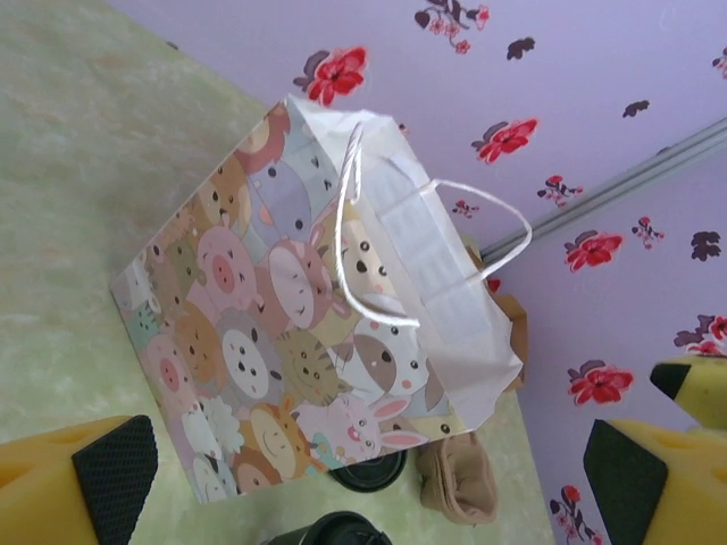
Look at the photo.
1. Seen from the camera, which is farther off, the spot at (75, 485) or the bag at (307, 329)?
the bag at (307, 329)
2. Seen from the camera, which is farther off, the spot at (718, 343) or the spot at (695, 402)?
the spot at (718, 343)
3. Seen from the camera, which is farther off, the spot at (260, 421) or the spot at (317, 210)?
the spot at (260, 421)
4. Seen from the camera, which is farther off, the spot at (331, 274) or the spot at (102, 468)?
the spot at (331, 274)
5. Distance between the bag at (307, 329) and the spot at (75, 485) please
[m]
0.199 m
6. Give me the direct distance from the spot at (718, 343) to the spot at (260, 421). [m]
0.785 m
